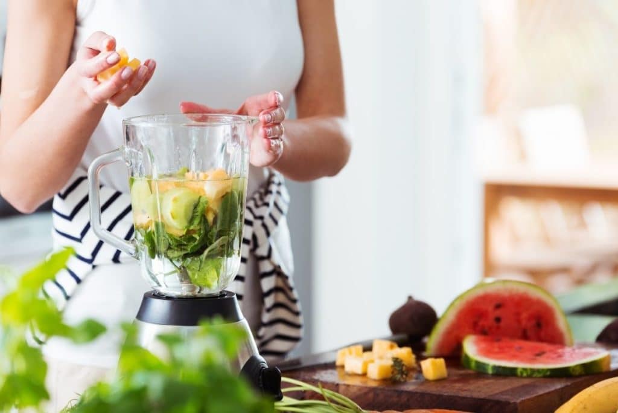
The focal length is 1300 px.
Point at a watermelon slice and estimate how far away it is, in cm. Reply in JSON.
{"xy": [531, 358], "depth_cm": 185.2}
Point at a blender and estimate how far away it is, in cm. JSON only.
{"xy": [186, 225], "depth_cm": 144.5}
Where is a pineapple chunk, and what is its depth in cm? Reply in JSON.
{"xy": [119, 66], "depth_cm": 155.3}
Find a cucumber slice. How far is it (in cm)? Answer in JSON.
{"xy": [178, 207], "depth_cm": 144.0}
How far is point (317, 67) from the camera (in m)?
2.123
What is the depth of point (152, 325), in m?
1.456
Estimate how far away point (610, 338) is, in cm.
206.7
